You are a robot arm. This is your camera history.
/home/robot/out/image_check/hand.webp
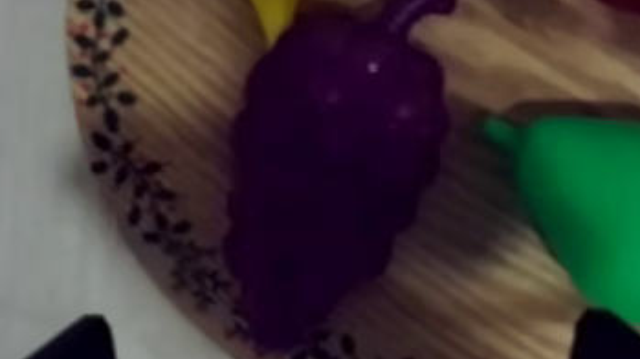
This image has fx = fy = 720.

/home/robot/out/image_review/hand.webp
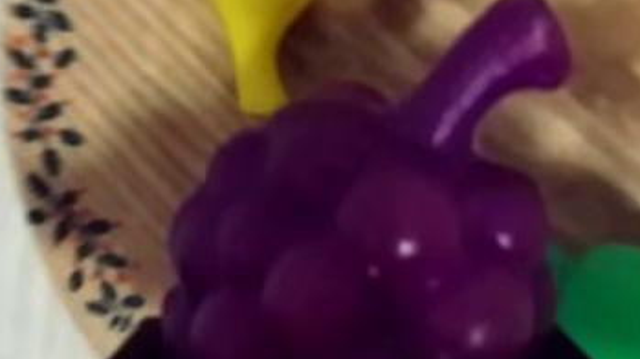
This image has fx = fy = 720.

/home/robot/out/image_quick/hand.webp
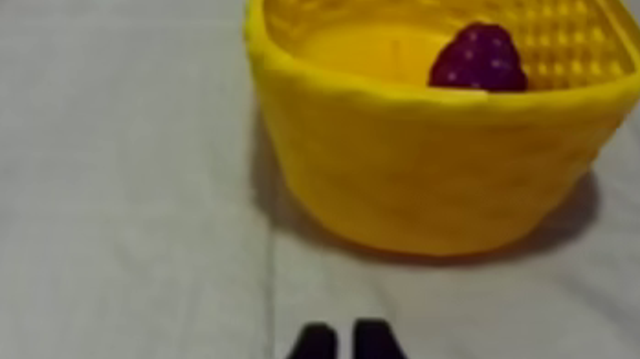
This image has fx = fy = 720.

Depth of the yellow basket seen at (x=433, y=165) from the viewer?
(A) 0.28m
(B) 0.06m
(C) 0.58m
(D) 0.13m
A
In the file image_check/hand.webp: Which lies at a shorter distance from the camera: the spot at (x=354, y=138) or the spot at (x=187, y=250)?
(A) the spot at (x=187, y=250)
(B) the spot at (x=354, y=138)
B
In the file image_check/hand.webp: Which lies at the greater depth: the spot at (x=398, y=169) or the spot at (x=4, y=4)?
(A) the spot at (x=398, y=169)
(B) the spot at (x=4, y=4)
B
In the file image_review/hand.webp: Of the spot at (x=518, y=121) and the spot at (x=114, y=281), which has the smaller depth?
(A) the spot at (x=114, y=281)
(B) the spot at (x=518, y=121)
B
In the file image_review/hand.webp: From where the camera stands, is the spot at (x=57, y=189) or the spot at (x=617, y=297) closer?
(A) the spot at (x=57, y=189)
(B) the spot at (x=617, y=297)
B
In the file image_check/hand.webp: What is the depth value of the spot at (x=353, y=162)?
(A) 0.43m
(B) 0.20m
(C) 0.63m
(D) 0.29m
B
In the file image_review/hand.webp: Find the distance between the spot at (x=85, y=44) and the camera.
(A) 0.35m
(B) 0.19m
B
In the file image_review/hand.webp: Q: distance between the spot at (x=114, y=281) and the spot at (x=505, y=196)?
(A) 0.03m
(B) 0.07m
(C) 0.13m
C
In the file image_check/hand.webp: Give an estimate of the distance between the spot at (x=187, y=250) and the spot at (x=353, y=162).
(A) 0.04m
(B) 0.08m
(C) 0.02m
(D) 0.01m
B
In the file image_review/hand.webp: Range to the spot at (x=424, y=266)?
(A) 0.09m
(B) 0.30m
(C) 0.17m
A
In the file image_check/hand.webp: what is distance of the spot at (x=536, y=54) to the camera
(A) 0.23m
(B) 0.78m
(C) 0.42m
A
